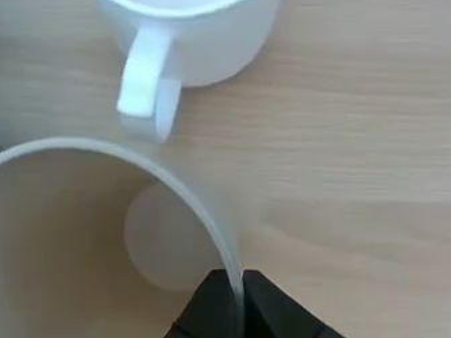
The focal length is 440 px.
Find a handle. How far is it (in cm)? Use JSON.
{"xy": [149, 93], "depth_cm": 15.4}
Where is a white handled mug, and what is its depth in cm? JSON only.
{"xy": [191, 16], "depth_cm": 14.1}
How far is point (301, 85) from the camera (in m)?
0.232
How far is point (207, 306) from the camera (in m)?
0.083
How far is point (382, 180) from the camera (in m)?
0.229
